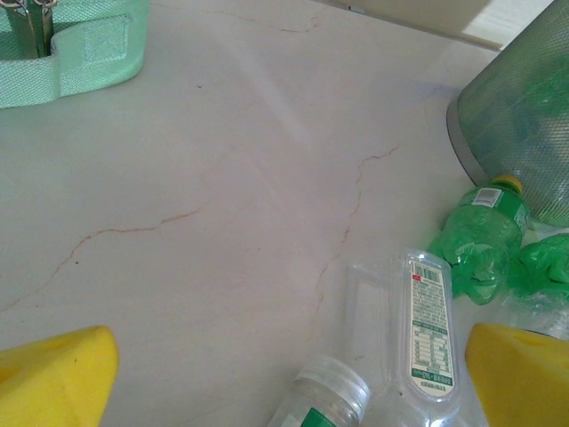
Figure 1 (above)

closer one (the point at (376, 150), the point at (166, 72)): the point at (166, 72)
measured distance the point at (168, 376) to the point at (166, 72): 23 cm
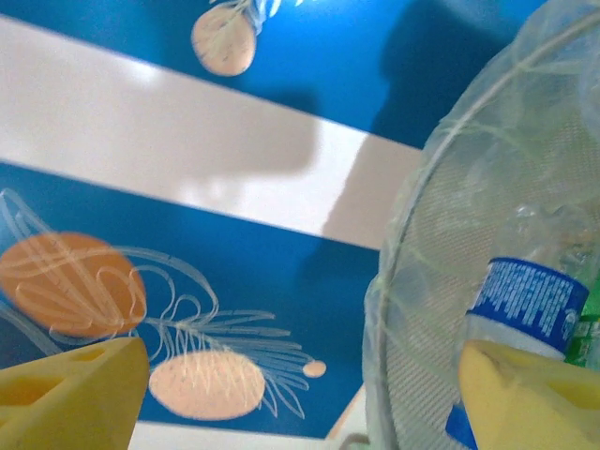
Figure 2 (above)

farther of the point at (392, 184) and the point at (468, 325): the point at (392, 184)
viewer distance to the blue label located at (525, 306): 21 cm
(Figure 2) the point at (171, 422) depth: 58 cm
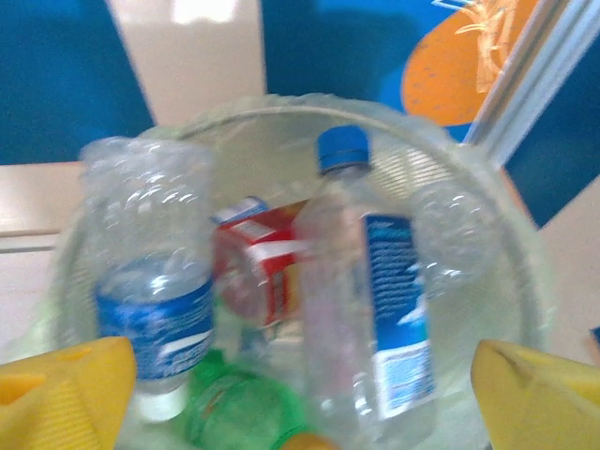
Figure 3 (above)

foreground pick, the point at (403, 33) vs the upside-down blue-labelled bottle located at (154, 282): the upside-down blue-labelled bottle located at (154, 282)
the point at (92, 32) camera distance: 32 cm
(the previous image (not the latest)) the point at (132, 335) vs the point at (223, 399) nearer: the point at (132, 335)
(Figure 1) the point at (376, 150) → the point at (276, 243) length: 16 cm
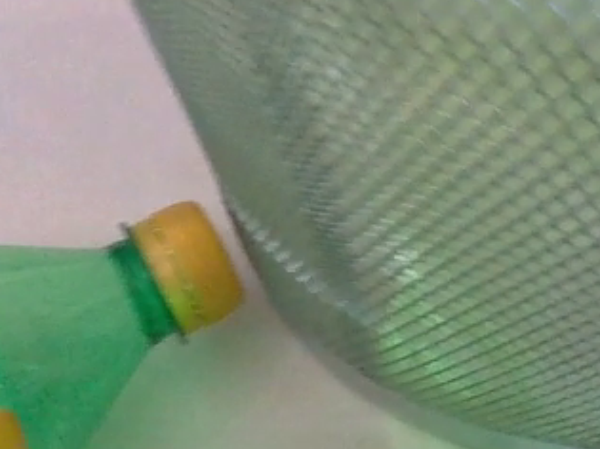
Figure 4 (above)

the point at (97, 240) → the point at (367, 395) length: 10 cm
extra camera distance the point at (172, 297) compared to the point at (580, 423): 3 cm
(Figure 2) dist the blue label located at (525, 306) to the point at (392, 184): 19 cm
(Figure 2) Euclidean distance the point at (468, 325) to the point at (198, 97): 27 cm
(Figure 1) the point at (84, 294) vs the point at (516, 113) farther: the point at (516, 113)
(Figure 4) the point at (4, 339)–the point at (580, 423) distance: 12 cm
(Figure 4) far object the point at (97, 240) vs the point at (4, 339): the point at (97, 240)
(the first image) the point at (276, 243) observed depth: 26 cm
